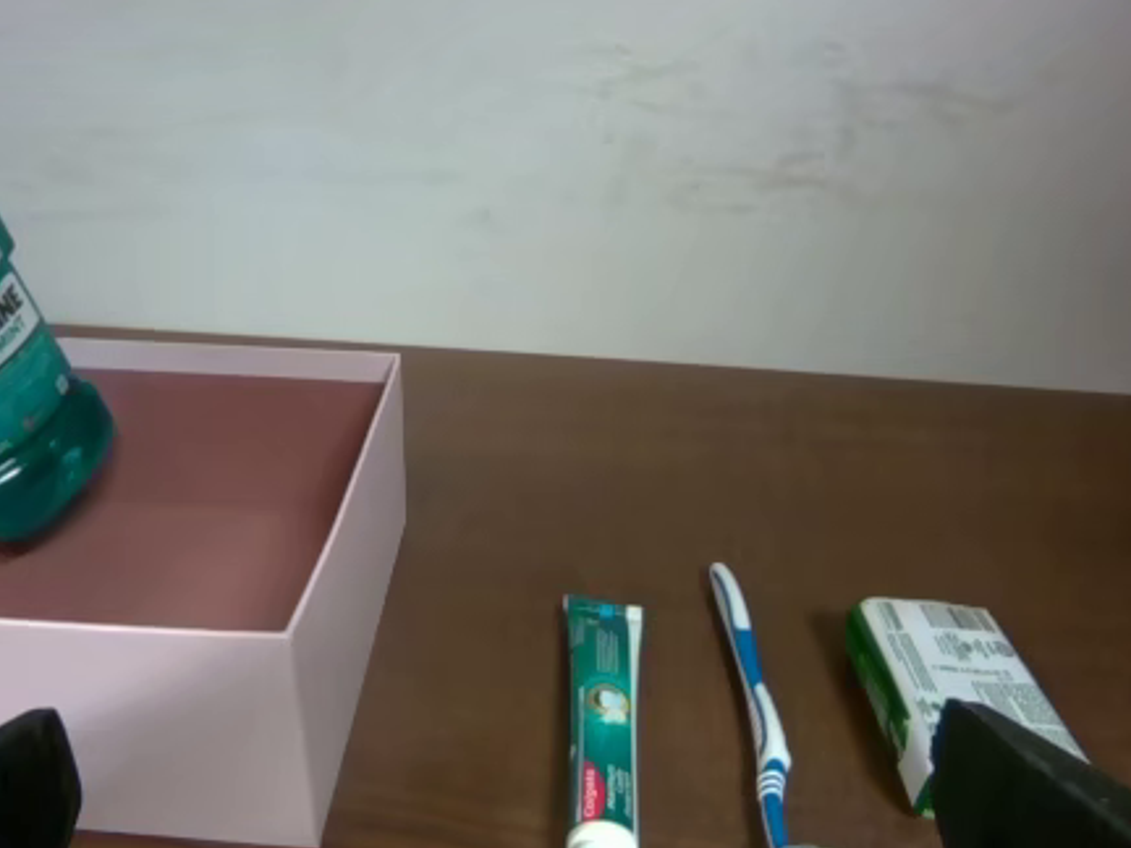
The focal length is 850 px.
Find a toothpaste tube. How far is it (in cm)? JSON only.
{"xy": [603, 626], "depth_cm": 34.9}
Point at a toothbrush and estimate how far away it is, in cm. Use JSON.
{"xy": [731, 603], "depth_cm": 36.8}
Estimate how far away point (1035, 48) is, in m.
0.497
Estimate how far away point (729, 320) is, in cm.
60.3
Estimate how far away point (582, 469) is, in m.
0.488
